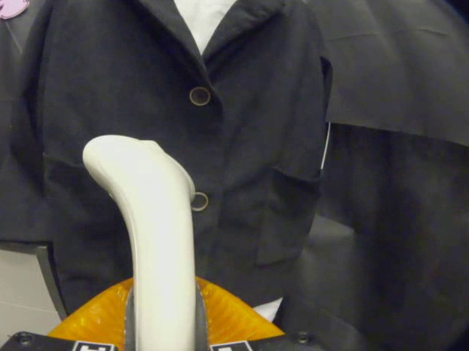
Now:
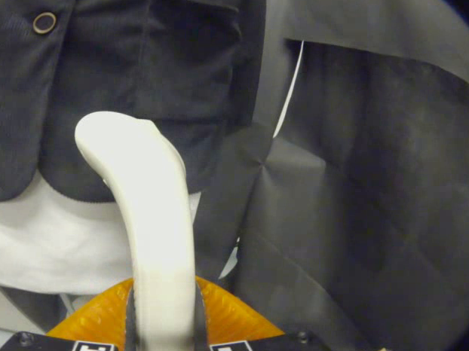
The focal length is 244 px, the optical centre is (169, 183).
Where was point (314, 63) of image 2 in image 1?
[341, 142]
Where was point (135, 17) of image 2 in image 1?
[261, 189]
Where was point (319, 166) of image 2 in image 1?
[348, 235]
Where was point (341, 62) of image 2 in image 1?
[365, 140]
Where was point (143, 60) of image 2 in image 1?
[264, 222]
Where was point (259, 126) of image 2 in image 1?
hidden
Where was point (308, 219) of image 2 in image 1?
[340, 278]
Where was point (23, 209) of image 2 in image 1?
hidden
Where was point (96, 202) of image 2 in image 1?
hidden
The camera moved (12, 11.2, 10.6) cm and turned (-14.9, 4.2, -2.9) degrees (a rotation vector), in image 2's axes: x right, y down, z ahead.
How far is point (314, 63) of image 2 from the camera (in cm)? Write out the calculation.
Same point in image 1: (341, 142)
Lens distortion: too large to triangulate
Depth ≈ 56.7 cm
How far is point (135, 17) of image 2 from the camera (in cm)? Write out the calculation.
Same point in image 1: (261, 189)
Lens distortion: too large to triangulate
Depth ≈ 16.6 cm
